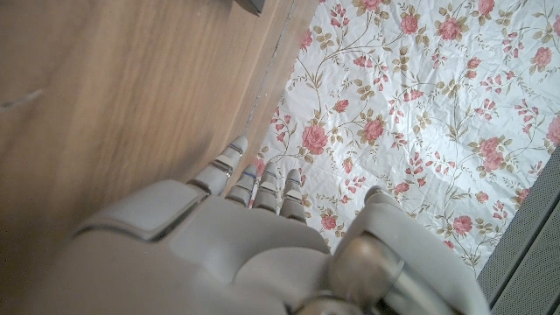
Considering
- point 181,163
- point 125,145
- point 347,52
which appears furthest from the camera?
point 347,52

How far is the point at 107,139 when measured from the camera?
88 mm

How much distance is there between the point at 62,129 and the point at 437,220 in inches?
31.90

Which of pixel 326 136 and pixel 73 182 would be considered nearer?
pixel 73 182

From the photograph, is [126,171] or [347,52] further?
[347,52]

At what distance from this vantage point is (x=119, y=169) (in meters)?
0.101

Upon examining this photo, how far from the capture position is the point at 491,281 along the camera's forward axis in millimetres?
1167

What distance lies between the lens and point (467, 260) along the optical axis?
0.635 m

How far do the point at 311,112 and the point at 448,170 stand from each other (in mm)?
452

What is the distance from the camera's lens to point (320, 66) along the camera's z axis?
564mm

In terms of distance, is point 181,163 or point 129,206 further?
point 181,163

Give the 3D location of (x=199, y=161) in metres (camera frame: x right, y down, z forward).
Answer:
(-0.084, -0.003, 0.197)

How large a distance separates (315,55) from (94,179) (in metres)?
0.582

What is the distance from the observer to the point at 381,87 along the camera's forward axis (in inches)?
22.38

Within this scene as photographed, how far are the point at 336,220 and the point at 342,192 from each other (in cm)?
8.8

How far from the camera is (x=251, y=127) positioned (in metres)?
0.355

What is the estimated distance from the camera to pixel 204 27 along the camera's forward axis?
0.394 ft

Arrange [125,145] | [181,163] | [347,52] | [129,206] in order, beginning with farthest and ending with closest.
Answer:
[347,52]
[181,163]
[125,145]
[129,206]

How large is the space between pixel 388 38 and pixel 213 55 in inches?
23.43

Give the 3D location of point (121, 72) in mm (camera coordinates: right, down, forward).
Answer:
(-68, -36, 81)

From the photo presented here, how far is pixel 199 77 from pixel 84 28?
76 millimetres

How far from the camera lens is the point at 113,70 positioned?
0.078m

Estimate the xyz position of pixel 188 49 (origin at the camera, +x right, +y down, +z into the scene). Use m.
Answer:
(-0.056, -0.062, 0.114)
